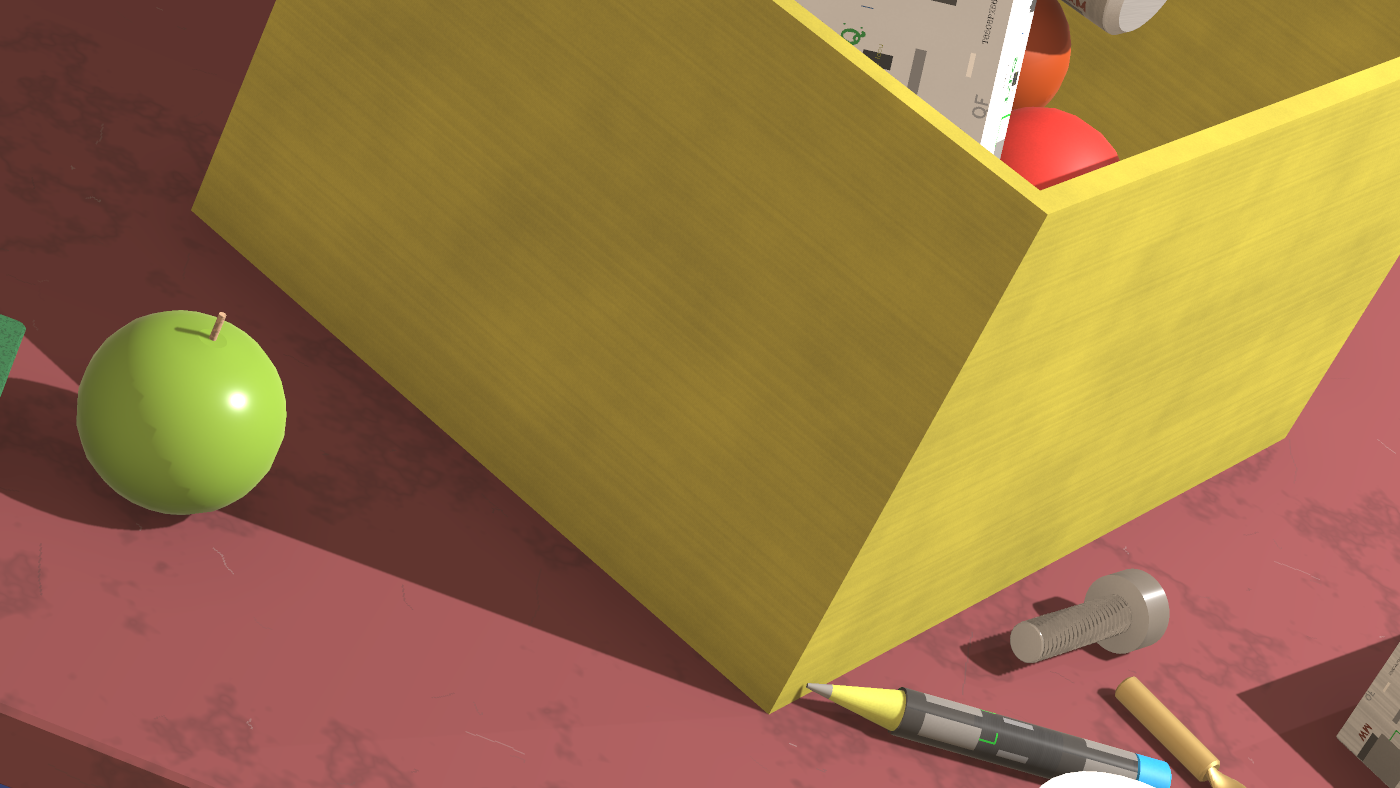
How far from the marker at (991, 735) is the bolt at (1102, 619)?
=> roughly 0.10m
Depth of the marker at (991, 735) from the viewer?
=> roughly 1.28m
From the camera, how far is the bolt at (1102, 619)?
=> roughly 1.36m
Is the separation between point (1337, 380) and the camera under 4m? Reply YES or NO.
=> YES
